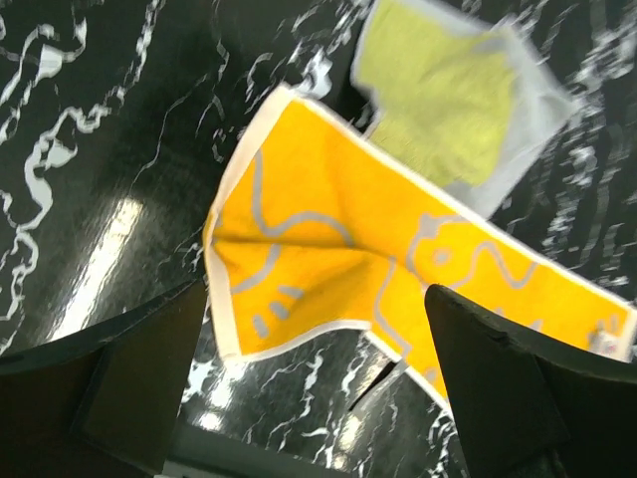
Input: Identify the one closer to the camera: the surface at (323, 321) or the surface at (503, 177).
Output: the surface at (323, 321)
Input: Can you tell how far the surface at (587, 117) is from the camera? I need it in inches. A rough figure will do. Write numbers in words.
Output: sixteen inches
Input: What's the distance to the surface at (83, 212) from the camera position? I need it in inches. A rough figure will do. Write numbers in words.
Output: eleven inches
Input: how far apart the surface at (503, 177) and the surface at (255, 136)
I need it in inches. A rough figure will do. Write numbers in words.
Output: nine inches
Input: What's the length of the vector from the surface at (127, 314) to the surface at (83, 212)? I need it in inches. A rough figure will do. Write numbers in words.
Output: eight inches
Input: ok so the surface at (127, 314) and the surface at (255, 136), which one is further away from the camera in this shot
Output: the surface at (255, 136)
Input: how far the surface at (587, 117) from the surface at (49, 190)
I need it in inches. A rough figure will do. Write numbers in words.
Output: twenty inches
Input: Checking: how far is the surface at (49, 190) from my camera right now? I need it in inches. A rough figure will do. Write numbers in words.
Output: ten inches
